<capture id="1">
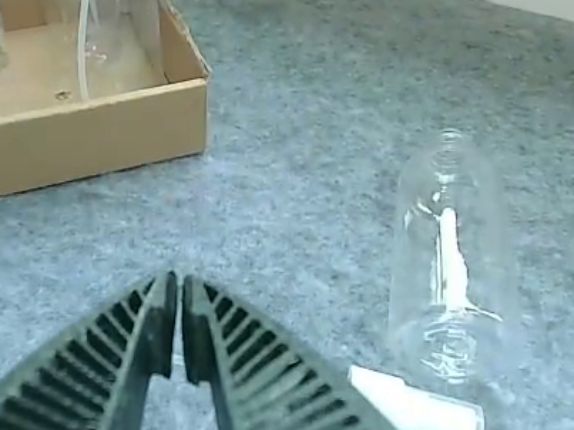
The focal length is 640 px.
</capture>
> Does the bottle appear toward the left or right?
Right
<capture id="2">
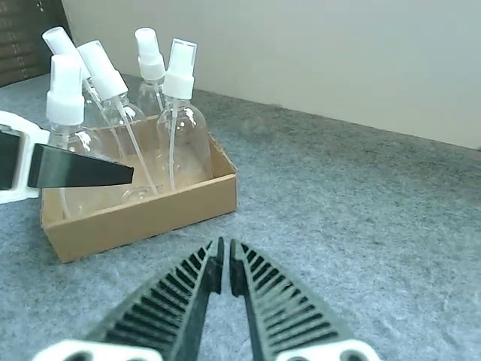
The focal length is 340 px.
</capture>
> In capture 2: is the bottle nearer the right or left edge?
Left
